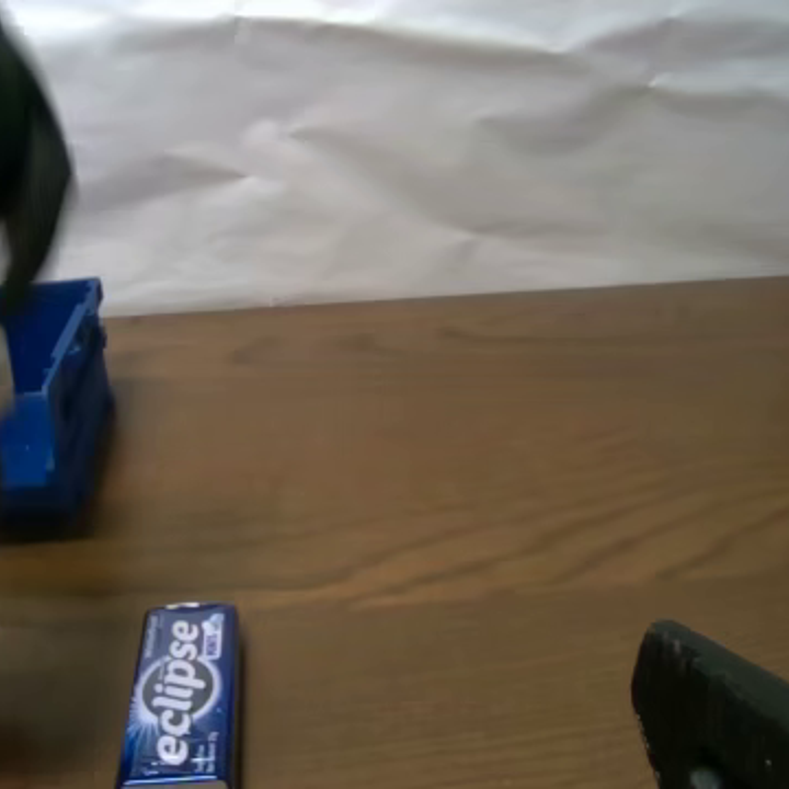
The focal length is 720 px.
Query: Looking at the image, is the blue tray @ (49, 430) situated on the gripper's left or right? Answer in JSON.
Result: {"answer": "left"}
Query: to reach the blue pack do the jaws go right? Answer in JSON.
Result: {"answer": false}
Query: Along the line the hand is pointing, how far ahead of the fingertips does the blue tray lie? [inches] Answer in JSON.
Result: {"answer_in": 9.0}
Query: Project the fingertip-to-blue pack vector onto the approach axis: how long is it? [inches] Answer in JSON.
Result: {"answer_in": 4.0}
